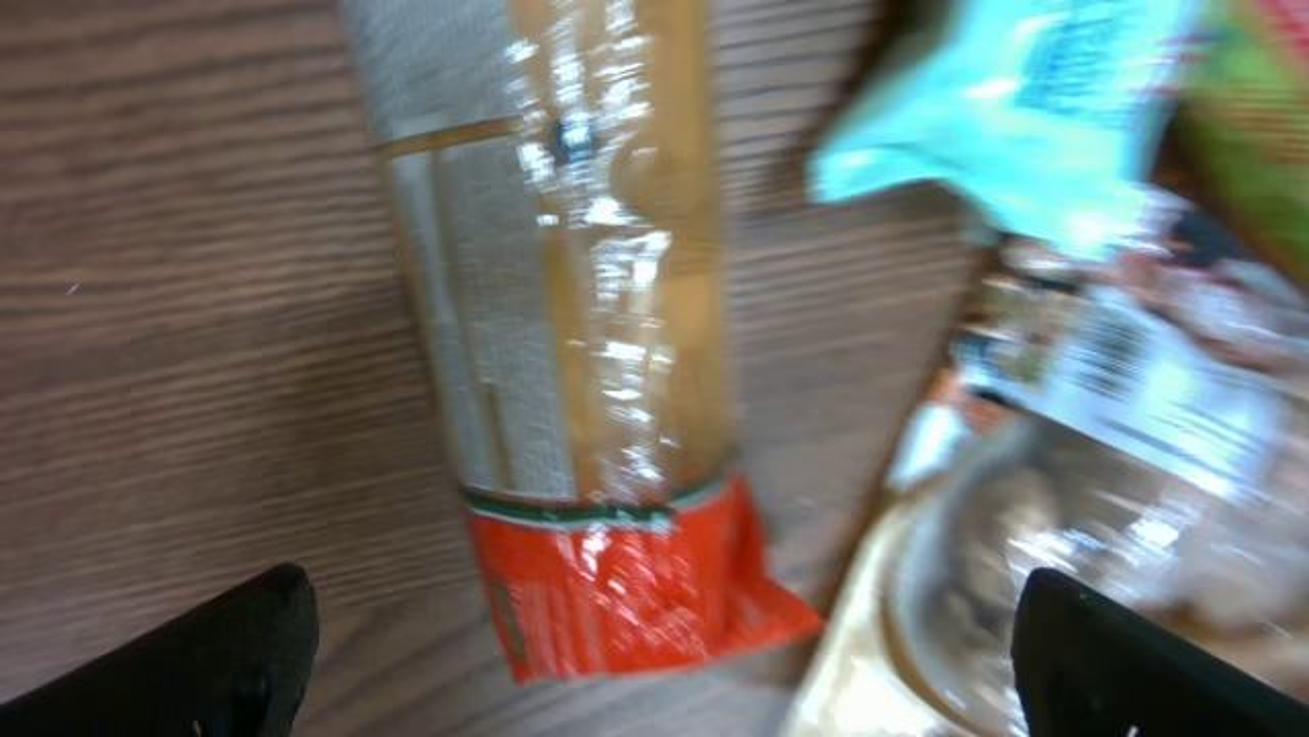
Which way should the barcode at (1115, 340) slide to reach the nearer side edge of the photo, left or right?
right
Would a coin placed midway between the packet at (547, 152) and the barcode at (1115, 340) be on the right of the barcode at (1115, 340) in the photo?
no
